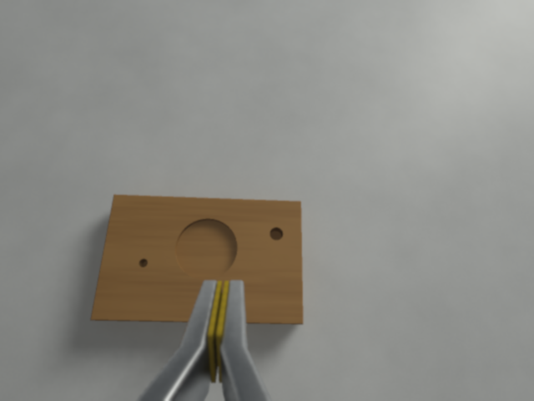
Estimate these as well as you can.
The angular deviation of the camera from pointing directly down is 20°.
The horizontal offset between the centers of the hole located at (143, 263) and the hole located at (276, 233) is 7.1 cm.
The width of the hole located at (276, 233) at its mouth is 0.7 cm.
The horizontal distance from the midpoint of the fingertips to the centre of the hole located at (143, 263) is 5.2 cm.
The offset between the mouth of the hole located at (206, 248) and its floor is 0.3 cm.
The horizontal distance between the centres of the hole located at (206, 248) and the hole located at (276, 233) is 3.8 cm.
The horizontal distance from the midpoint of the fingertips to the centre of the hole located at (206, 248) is 3.4 cm.
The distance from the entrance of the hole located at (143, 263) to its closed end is 0.7 cm.
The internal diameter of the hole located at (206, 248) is 3.3 cm.
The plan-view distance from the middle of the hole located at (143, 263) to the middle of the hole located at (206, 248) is 3.3 cm.
